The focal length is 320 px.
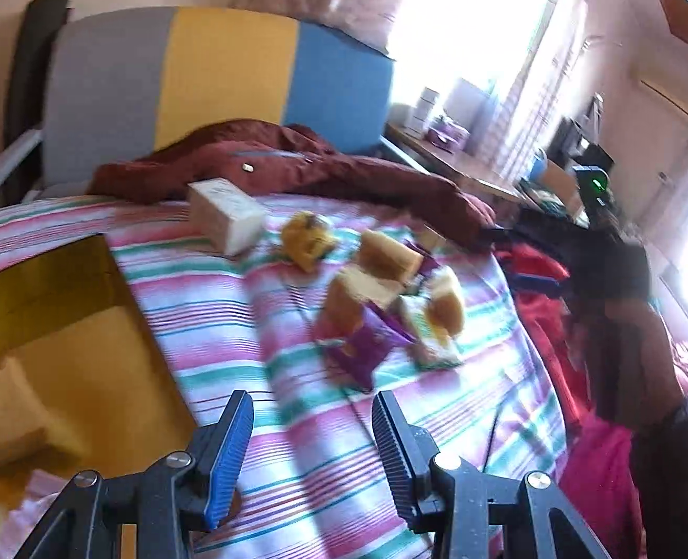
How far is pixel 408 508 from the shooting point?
0.209ft

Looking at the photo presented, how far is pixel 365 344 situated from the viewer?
274mm

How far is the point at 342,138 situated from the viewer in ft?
3.33

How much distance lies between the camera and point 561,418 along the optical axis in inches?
12.55

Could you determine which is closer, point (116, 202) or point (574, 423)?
point (574, 423)

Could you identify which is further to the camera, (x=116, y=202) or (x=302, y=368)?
(x=116, y=202)

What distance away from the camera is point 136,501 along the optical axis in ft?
0.17

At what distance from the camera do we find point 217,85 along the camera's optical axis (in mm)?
751

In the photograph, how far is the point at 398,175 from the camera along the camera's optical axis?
0.55 m

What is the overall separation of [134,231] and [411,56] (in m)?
1.37

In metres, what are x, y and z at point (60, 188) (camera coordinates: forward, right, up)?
(0.646, -0.810, 0.297)

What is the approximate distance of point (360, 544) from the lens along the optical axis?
0.556 feet

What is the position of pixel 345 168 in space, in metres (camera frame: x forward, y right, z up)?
(0.527, 0.004, 0.189)

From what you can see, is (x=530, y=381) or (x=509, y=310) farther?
(x=509, y=310)

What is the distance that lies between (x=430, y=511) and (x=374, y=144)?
116.1 centimetres

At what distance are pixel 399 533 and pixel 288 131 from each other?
657 millimetres

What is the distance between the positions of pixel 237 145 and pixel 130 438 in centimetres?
38.6

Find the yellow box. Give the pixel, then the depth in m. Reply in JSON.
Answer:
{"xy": [57, 365], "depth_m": 0.180}
